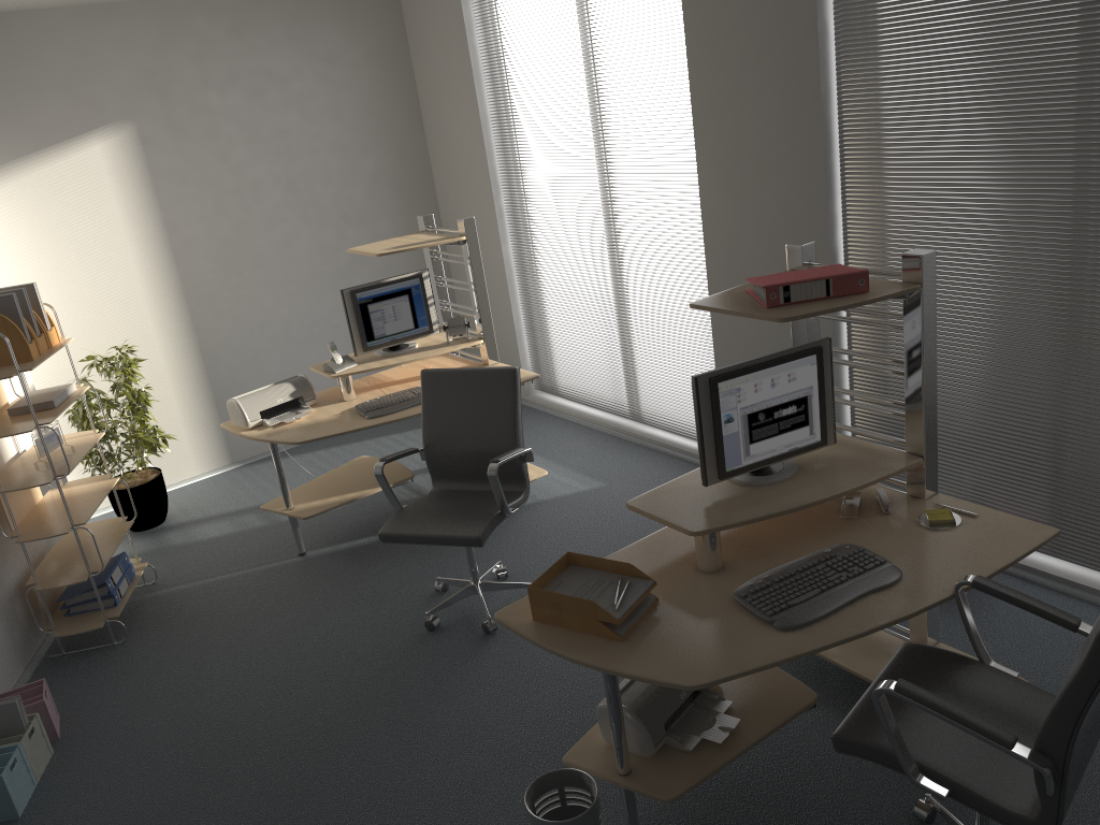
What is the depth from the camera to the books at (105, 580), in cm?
472.8
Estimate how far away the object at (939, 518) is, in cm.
304.5
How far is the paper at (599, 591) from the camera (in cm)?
282.3
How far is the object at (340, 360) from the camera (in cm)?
520.0
